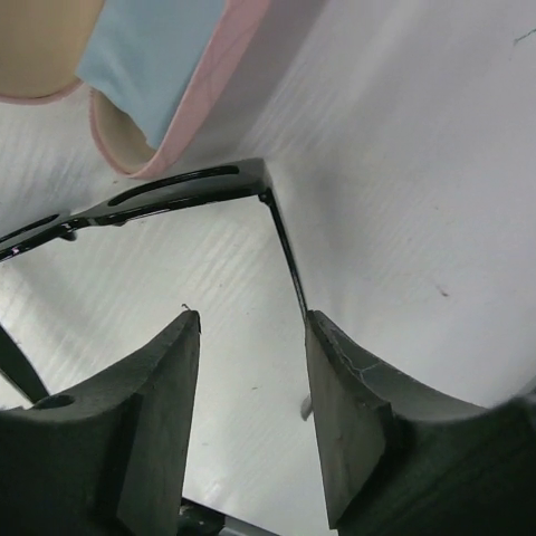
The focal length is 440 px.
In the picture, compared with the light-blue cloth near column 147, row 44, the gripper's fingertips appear lower.
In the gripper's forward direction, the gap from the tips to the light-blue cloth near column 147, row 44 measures 64 mm.
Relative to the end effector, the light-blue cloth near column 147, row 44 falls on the left.
